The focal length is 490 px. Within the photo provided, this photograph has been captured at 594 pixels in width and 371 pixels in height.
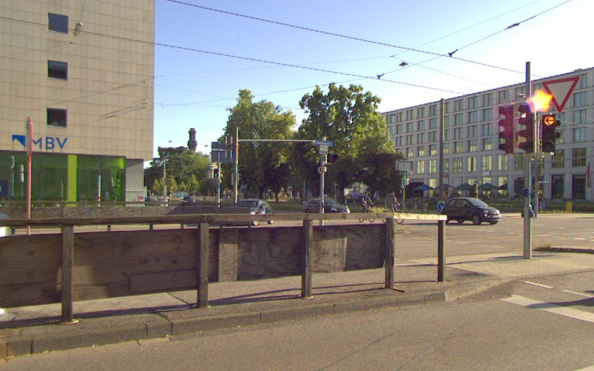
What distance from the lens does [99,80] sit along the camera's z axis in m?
37.5

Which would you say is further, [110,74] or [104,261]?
[110,74]

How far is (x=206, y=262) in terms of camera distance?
5844 millimetres

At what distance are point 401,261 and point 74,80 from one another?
3361cm

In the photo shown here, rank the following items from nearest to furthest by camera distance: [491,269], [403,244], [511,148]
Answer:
[491,269] < [511,148] < [403,244]

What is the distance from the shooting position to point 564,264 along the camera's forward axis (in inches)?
393

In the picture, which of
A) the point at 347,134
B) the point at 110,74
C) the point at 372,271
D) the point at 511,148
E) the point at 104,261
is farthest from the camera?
the point at 347,134

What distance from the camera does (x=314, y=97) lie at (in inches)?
2561

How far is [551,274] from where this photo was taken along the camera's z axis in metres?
8.78

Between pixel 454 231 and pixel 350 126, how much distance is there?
4536 cm

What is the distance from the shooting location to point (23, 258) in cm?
491

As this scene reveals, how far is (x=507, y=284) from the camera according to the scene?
26.0 ft

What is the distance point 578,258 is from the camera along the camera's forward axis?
426 inches

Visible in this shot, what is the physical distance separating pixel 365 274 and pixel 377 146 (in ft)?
168

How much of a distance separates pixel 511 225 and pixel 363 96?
47.8 m

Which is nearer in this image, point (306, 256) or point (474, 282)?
point (306, 256)

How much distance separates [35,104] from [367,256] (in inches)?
1380

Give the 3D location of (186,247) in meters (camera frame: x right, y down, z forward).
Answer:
(-1.28, 0.69, 5.69)

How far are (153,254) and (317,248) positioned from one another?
2182mm

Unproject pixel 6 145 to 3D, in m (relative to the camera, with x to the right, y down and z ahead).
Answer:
(-20.15, -2.62, 34.52)

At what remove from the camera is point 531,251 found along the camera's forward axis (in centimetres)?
1178

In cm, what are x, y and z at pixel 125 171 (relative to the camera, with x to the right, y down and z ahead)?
(-1339, -101, 3872)

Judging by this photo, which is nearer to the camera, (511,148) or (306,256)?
(306,256)
